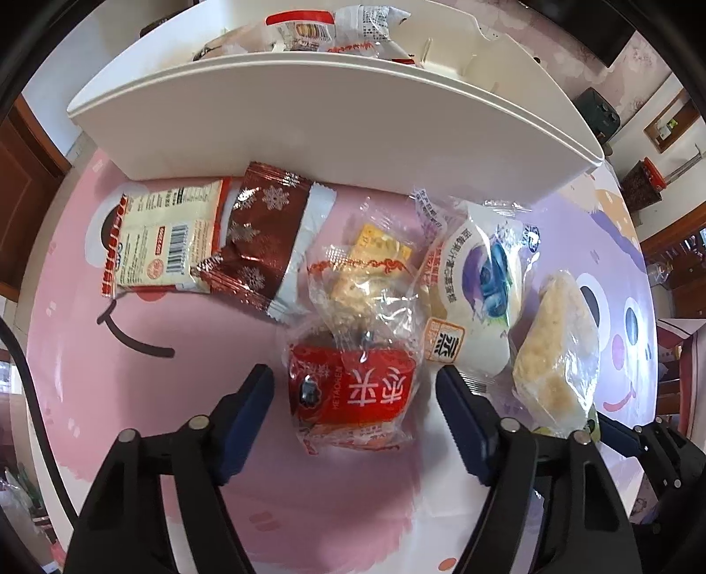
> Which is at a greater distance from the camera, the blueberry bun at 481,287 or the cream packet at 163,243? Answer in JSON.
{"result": "cream packet"}
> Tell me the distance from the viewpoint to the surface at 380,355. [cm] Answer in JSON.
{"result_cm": 9.3}
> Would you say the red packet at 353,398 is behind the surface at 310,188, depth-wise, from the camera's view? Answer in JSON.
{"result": false}
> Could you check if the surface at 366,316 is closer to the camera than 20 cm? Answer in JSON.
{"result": true}
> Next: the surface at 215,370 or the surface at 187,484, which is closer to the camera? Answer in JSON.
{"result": "surface at 187,484"}
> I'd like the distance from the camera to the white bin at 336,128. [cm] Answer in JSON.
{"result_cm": 10.6}
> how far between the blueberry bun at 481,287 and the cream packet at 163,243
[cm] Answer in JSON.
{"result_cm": 15.2}
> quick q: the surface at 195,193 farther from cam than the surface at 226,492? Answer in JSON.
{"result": true}
